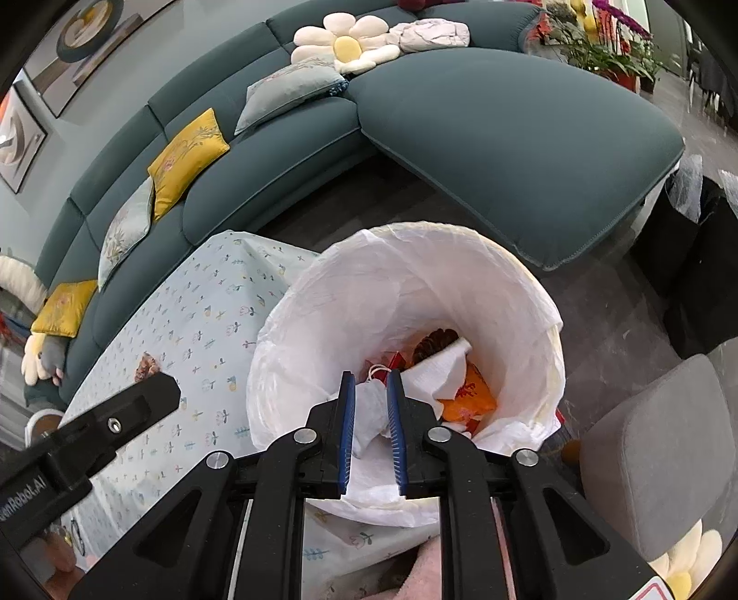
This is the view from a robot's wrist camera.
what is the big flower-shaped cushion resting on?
it's on the sofa, next to a folded pale cloth.
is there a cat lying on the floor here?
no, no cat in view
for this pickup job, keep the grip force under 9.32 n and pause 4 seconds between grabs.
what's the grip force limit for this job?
9.32 n
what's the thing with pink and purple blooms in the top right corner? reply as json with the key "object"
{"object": "potted flowers"}
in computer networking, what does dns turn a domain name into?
an ip address
The white-lined trash bin @ <521, 323>: more than 5 inches from the lens or not? Write 1 for yes and 0 for no.
1
